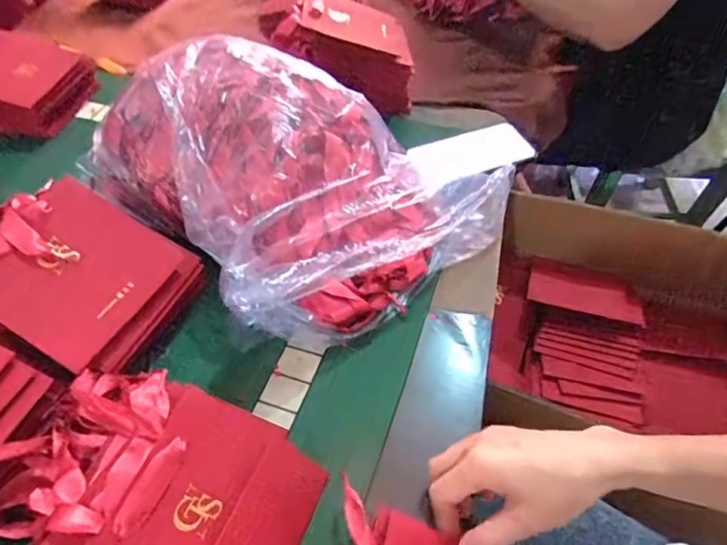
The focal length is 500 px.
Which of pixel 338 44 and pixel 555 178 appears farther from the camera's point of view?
pixel 555 178

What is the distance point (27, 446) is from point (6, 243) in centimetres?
17.3

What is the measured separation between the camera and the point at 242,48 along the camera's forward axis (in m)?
0.575

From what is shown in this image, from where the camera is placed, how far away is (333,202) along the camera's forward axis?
48.1 centimetres

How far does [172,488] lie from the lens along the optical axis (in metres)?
0.344

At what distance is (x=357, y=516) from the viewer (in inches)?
13.77

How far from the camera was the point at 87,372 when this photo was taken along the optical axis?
419 millimetres

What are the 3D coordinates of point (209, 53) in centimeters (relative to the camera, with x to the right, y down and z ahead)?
(-17.5, -24.8, 56.5)

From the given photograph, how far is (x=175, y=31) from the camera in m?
0.991

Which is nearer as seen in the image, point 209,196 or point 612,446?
point 612,446

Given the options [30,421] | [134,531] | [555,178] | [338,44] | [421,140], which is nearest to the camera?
[134,531]

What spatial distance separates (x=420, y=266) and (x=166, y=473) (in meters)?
0.306

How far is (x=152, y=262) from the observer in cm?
47.6

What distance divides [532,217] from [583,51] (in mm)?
317

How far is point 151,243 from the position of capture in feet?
1.582

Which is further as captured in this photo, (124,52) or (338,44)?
(124,52)

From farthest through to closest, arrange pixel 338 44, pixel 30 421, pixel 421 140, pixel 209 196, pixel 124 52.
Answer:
pixel 124 52, pixel 421 140, pixel 338 44, pixel 209 196, pixel 30 421

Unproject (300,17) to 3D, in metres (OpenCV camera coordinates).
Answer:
(-0.081, -0.333, 0.651)

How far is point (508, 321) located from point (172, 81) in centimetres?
58.0

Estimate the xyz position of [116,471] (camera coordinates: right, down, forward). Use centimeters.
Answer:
(-17.1, 13.8, 34.5)

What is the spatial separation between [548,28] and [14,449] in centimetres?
91.3

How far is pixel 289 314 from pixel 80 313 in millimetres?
184

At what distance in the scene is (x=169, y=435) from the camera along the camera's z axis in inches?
13.83
